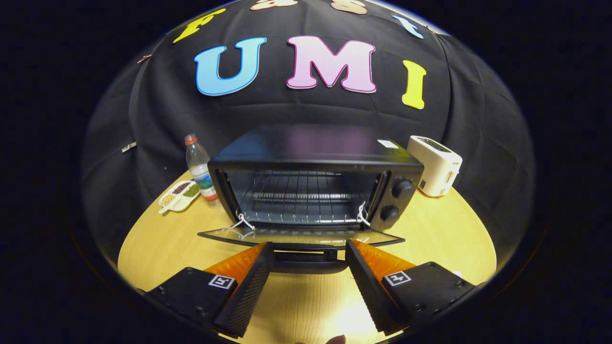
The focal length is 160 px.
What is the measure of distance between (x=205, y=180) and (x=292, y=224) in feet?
0.777

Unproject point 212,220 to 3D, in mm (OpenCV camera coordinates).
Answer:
(-235, 116, 312)

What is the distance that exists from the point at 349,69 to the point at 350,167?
1.802ft

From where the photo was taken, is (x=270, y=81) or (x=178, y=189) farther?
(x=270, y=81)

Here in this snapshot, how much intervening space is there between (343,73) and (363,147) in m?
0.479

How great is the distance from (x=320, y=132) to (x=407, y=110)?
565 millimetres

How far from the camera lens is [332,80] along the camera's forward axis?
48.8 centimetres

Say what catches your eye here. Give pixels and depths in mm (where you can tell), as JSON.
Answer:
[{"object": "door handle", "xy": [308, 258]}, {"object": "small white divided tray", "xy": [178, 192], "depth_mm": 388}, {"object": "white pop-up toaster", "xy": [435, 164], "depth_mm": 363}, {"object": "clear plastic water bottle", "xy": [201, 172]}, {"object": "toaster oven", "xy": [315, 181]}, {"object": "wire rack", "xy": [300, 196]}]

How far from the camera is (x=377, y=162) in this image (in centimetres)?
19.7

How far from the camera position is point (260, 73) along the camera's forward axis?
0.452m

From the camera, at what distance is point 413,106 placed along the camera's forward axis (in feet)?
1.809

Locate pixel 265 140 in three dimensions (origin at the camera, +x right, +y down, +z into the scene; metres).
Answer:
(-0.080, -0.078, 0.263)

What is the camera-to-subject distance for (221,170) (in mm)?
200

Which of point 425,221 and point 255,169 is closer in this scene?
point 255,169

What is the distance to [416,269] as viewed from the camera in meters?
0.064

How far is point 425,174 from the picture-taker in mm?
409

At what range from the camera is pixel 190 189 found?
39.6 cm

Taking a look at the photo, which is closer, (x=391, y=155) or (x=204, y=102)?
(x=391, y=155)
